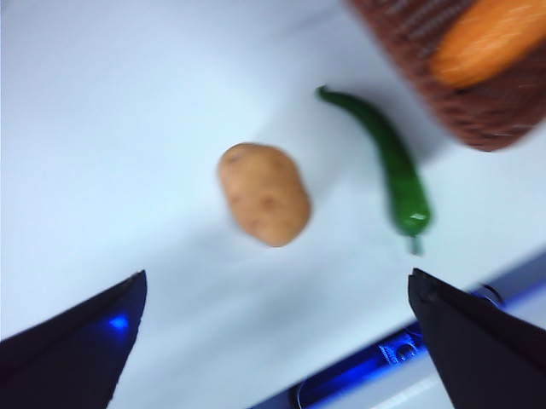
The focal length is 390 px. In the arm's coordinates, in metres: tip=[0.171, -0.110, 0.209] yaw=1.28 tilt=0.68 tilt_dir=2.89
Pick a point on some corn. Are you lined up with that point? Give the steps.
Corn: pixel (490, 38)
Where the gripper would land, going straight down: (288, 313)
Offset right in the picture ≈ 0.137 m
Offset up in the picture ≈ 0.167 m
Picture right, in the arm's axes = (cos(yaw), sin(yaw)) = (cos(1.28), sin(1.28)) = (0.287, 0.958)
Picture up, in the arm's axes = (-sin(yaw), cos(yaw)) = (-0.958, 0.287)
Move = offset right × picture right + offset up × picture up = 0.137 × (0.287, 0.958) + 0.167 × (-0.958, 0.287) = (-0.121, 0.179) m
Target = tip + move = (0.171, -0.110) + (-0.121, 0.179) = (0.050, 0.069) m
Distance to move = √((-0.121)² + 0.179²) = 0.216 m
Lined up (within 0.02 m)? 0.216 ≥ 0.02, so no
